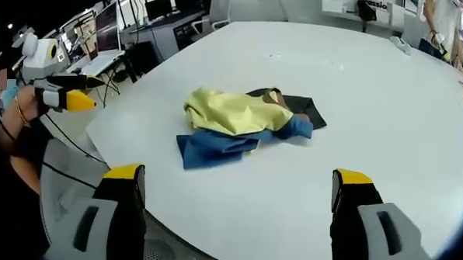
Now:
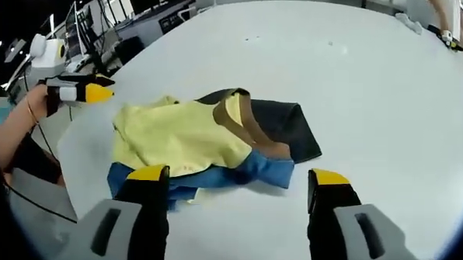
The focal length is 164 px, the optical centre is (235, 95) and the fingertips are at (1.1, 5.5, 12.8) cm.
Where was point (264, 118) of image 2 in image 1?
[291, 105]
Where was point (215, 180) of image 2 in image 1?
[267, 137]
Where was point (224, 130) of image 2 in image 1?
[276, 105]
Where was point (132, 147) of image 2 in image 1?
[212, 117]
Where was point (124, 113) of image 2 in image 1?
[201, 95]
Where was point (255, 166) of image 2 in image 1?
[294, 124]
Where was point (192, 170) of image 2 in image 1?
[256, 129]
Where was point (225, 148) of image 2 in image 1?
[277, 114]
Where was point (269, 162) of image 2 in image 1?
[301, 122]
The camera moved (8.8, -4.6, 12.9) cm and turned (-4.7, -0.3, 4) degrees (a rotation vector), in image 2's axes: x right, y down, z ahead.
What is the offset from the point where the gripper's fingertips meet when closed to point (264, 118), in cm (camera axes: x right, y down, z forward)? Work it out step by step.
Match in image 1: (291, 105)
Lens distortion: small
Without the rotation = (291, 105) rotated by (4.7, 0.3, -4) degrees = (292, 88)
Disparity in y = 88 − 118 = -30 px
Pixels from centre = 88 − 95 = -7 px
Depth = (focal length × move down − pixels from centre × move ahead) / disparity = (164 × (-4.6) − (-7) × 12.9) / (-30) = (-754.4 − (-90.3)) / (-30) = -664.1 / (-30) = 22.1 cm
Right of the camera = (x − centre x) × depth / focal length = (264 − 235) × 22.1 / 164 = 3.9 cm
Down from the camera = (y − centre y) × depth / focal length = (118 − 95) × 22.1 / 164 = 3.1 cm
Offset = (right, down, depth) − fingertips = (3.9, 3.1, 22.1) − (1.1, 5.5, 12.8) = (2.8, -2.4, 9.3) cm
Between the fingers? no
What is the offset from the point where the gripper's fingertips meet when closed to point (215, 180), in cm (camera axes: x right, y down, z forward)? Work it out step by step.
Match in image 1: (267, 137)
Lens distortion: too large to triangulate
Depth by eye ≈ 16.4 cm
Right of the camera ≈ -2.2 cm
Down from the camera ≈ 9.5 cm
Offset = (right, down, depth) − fingertips = (-2.2, 9.5, 16.4) − (1.1, 5.5, 12.8) = (-3.3, 4.0, 3.6) cm
Between the fingers? no
